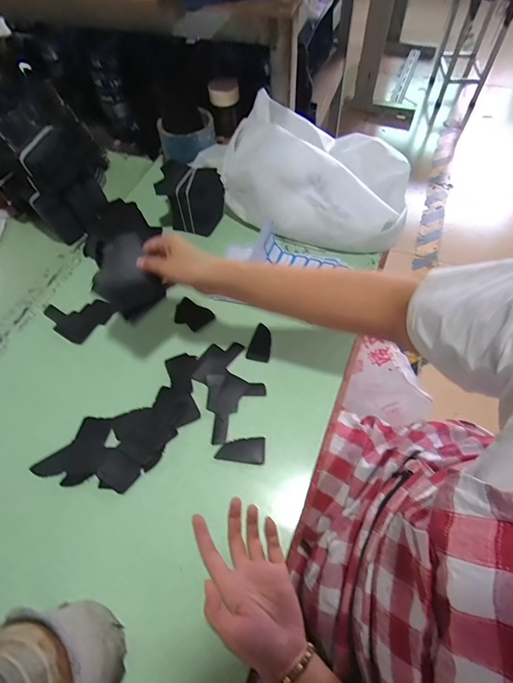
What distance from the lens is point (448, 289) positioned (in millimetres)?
334

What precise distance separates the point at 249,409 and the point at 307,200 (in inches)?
14.25

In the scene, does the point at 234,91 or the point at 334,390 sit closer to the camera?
the point at 334,390

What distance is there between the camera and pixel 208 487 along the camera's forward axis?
474 millimetres

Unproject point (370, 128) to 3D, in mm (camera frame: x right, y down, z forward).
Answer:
(653, -1223, 2120)

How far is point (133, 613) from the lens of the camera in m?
0.411

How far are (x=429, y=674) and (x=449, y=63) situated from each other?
264.3cm

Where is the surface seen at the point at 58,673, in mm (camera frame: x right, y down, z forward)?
(-151, 254, 283)

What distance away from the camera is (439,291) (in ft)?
1.126

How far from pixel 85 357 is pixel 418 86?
254.5 centimetres

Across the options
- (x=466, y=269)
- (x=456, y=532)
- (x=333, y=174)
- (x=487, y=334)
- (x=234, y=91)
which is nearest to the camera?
(x=456, y=532)

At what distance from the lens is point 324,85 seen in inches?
42.34

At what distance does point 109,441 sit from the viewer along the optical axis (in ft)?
1.651

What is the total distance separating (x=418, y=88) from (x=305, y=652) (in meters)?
2.720

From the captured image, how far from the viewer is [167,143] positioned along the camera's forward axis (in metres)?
0.704

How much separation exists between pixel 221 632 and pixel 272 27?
772mm

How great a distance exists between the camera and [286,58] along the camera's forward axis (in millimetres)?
586

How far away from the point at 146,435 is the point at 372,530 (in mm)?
308

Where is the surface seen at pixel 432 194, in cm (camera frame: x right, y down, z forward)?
(86.6, -72.2, 182.2)

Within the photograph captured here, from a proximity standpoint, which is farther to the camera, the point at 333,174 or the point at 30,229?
the point at 30,229

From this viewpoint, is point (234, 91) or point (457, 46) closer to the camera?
point (234, 91)

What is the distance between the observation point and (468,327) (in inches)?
11.36

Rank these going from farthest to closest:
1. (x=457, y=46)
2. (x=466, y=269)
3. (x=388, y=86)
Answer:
(x=388, y=86) → (x=457, y=46) → (x=466, y=269)
